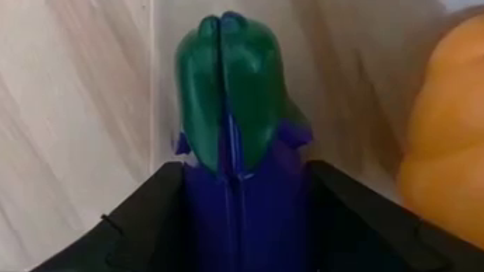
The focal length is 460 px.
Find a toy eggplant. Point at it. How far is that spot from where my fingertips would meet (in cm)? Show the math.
Where the fingertips would meet: pixel (245, 180), depth: about 10.9 cm
Toy eggplant: pixel (250, 268), depth: about 7.7 cm
Ahead = object depth - fingertip depth = 7.7 - 10.9 = -3.2 cm
Right of the fingertips: about -0.2 cm
Down from the fingertips: about 1.0 cm
Distance = sqrt(ahead^2 + right^2 + down^2) = sqrt((-3.2)^2 + (-0.2)^2 + 1.0^2) = 3.4 cm
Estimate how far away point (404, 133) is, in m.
0.102
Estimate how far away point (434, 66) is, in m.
0.085
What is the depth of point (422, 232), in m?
0.069
